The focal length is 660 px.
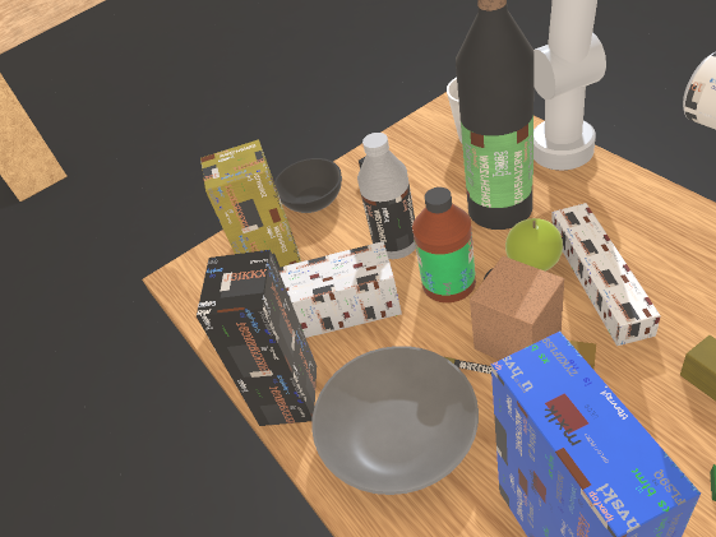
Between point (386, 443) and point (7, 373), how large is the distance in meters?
1.63

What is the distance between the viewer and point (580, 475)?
425mm

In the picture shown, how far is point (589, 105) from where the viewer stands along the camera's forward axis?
7.531 ft

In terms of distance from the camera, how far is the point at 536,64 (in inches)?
34.54

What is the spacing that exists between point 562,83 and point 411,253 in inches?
11.40

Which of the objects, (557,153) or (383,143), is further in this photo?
(557,153)

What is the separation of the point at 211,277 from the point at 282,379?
0.432ft

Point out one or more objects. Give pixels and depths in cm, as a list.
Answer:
- box (258, 337): 63.4 cm
- bottle (387, 197): 81.8 cm

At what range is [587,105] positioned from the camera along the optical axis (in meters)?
2.30

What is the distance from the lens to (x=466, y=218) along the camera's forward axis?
768 millimetres

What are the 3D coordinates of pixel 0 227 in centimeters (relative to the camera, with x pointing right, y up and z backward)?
(-131.9, 15.0, -245.0)

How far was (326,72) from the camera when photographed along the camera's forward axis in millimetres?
2773

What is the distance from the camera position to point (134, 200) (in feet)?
7.90

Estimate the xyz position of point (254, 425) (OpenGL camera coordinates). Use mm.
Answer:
(-119, -180, -759)

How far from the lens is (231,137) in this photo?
2573 millimetres

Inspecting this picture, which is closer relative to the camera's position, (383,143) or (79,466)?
(383,143)

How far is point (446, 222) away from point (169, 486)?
3.809 ft

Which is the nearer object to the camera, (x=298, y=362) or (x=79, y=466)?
(x=298, y=362)
